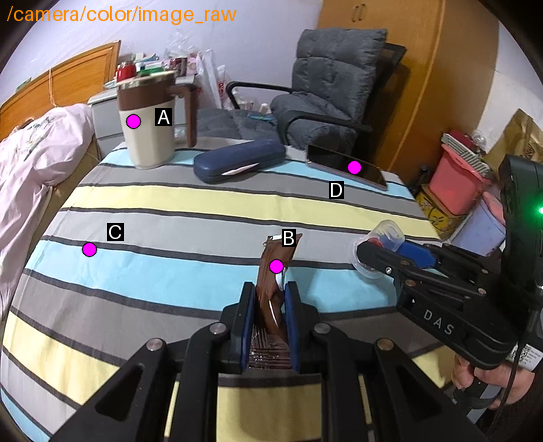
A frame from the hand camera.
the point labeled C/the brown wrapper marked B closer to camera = brown wrapper marked B
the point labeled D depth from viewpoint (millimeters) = 337
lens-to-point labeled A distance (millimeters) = 194
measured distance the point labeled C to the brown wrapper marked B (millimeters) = 185
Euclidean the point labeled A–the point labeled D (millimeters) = 355
